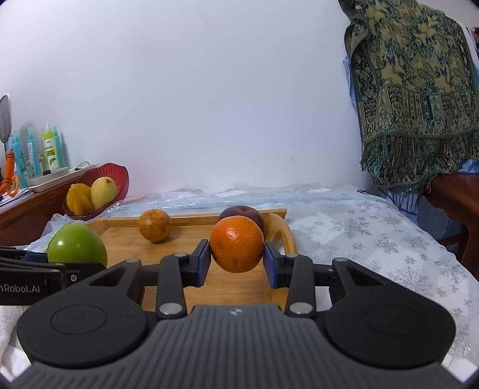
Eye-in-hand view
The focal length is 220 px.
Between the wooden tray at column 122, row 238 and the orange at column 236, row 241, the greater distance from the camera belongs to the wooden tray.
